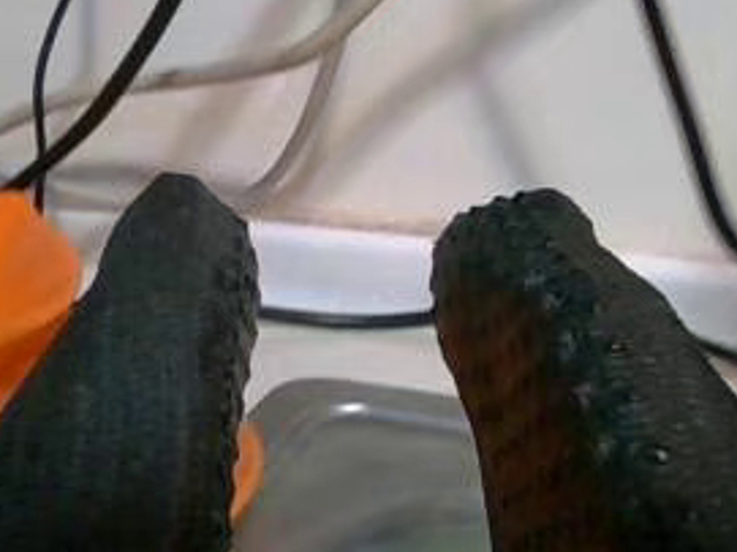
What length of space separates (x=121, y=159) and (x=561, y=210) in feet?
1.29

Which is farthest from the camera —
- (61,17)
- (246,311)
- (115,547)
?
(61,17)

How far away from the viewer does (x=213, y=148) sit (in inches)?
17.87

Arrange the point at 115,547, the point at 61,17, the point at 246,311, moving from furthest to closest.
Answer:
the point at 61,17, the point at 246,311, the point at 115,547

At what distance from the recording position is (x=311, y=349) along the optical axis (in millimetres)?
411

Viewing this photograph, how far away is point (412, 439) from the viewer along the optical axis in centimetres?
35.1

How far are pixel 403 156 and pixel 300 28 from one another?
0.07 metres

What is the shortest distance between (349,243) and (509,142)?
7.7 cm

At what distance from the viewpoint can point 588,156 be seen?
410mm

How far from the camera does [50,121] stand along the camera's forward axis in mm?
444

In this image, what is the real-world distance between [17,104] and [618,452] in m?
0.44

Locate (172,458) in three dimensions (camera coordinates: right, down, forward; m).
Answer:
(-0.012, 0.011, 0.066)

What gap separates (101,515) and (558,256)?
0.04 meters

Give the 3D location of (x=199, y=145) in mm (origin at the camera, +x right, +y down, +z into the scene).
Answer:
(-71, -56, 456)

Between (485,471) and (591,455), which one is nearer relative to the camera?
(591,455)

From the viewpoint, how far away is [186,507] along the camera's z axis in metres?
0.06

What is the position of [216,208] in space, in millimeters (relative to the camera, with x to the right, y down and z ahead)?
(-14, -6, 99)

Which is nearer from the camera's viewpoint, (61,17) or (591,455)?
(591,455)

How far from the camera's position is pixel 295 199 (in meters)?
0.45

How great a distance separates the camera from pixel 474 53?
1.346 feet

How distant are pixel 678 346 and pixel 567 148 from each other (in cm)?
34.3

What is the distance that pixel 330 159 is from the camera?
0.44 metres
